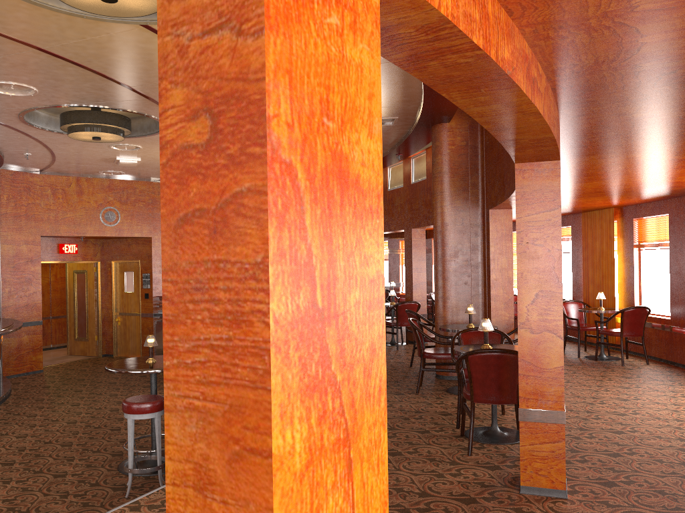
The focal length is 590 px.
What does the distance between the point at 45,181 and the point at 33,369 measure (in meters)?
3.35

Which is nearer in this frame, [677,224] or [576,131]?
[576,131]

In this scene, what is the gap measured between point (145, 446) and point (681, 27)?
19.1ft

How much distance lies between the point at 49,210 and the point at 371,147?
11.0 metres

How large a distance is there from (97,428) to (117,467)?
1.53 m

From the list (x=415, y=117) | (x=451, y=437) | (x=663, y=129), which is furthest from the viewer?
(x=415, y=117)

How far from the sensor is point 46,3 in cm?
393

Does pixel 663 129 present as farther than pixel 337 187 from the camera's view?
Yes

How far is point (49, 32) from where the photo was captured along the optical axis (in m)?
4.40

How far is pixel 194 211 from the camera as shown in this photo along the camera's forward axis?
1017 millimetres

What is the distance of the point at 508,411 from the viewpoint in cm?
571

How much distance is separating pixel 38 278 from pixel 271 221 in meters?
11.0

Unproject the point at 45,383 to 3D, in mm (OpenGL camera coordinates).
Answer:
(-4806, -1920, -9609)

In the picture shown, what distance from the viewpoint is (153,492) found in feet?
12.5

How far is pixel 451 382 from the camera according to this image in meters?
7.12

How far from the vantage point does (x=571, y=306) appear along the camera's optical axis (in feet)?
30.6

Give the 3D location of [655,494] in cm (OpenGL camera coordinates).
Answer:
(191, -141, -363)

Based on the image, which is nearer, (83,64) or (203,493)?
(203,493)

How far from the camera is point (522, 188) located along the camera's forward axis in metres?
3.67

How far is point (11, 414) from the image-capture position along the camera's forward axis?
7562 millimetres

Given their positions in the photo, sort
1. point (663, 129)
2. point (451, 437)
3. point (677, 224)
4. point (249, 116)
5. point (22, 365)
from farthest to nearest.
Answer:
point (22, 365) → point (677, 224) → point (451, 437) → point (663, 129) → point (249, 116)

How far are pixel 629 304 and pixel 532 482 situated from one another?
6.27 metres

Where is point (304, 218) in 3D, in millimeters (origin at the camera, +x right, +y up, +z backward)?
(-63, 78, -986)
